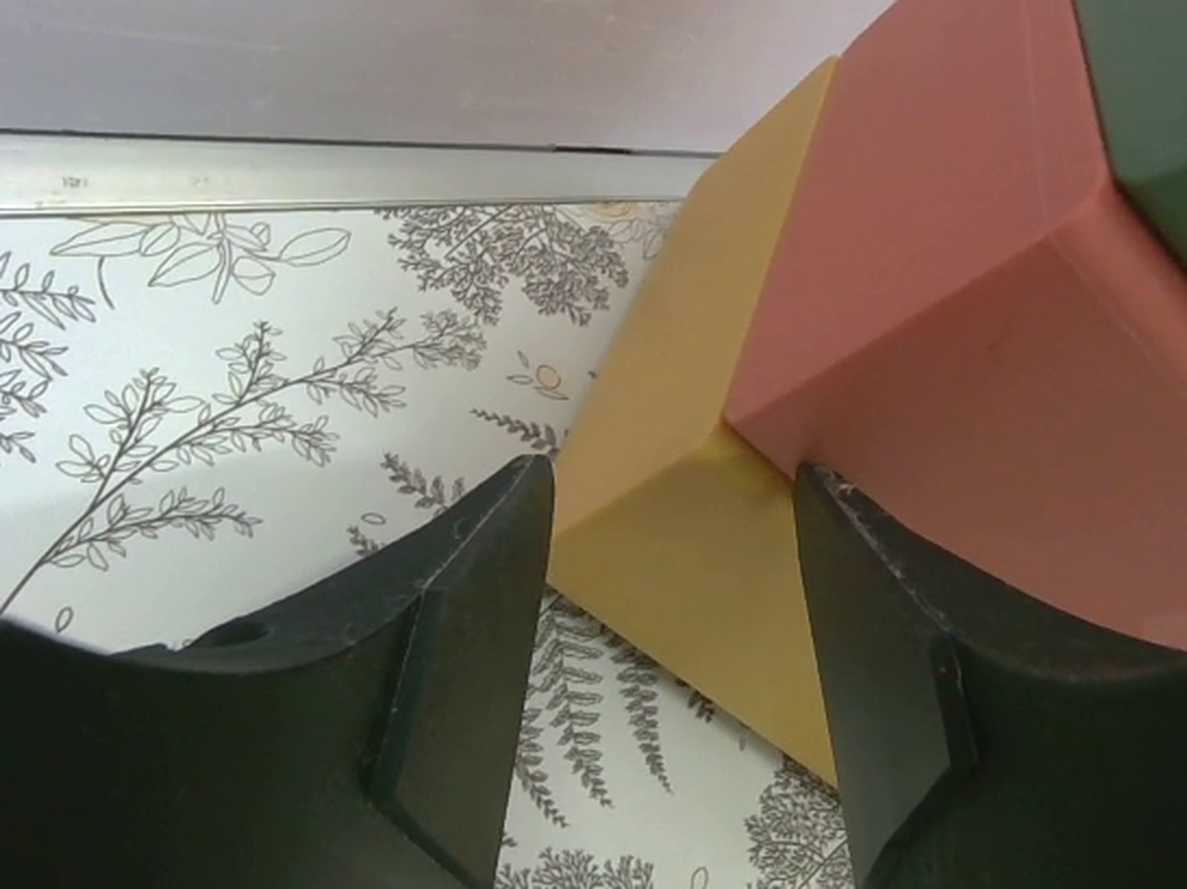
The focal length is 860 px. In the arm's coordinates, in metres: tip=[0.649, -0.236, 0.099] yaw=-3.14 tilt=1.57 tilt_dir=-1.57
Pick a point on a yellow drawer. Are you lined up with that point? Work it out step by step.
Yellow drawer: at (677, 566)
Spot straight below the gripper: (472, 609)
Gap right in the image: about 0.023 m
Gap up in the image: about 0.001 m
Image right, in the arm's axes = (cos(yaw), sin(yaw)) = (cos(-3.14), sin(-3.14)) = (-1.000, -0.002)
Image up, in the arm's axes = (-sin(yaw), cos(yaw)) = (0.002, -1.000)
Move = gap right * image right + gap up * image up = 0.023 * (-1.000, -0.002) + 0.001 * (0.002, -1.000) = (-0.023, -0.001) m
Target = tip + move = (0.649, -0.236) + (-0.023, -0.001) = (0.626, -0.237) m
Length of the move = sqrt((-0.023)^2 + (-0.001)^2) = 0.023 m
Lined up (within 0.02 m)? 0.023 >= 0.02, so no
